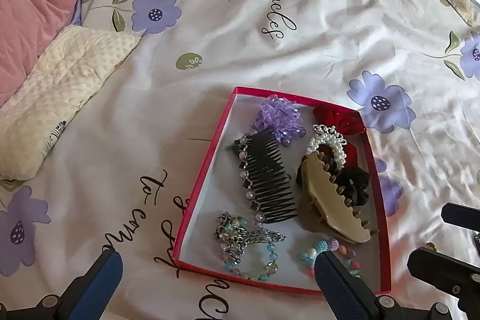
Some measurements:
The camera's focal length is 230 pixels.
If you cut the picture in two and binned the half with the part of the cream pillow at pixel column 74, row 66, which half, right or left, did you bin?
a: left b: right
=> a
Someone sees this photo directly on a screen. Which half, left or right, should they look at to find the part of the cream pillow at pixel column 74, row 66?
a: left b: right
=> a
